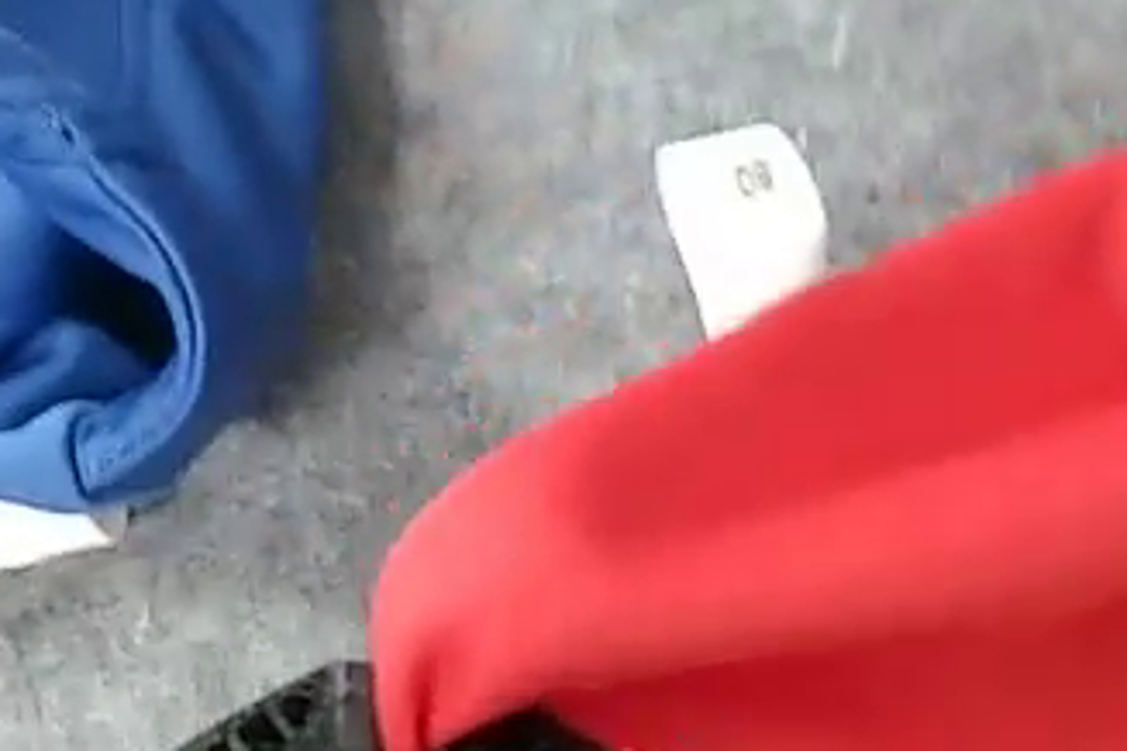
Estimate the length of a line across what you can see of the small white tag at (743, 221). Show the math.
Real size ≈ 2.0 cm
Opposite edges: (675, 246), (818, 195)
Size in pixels = √((818 - 675)² + (246 - 195)²) = 152 px
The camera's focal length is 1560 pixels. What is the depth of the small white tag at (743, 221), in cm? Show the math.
Distance from the camera = focal length × real size / size in pixels = 1560 × 2.0 / 152 = 20.5 cm
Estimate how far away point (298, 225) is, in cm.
20.9
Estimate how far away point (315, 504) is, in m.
0.22
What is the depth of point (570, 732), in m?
0.12
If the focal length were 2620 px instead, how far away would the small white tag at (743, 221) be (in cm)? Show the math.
Distance from the camera = focal length × real size / size in pixels = 2620 × 2.0 / 152 = 34.5 cm
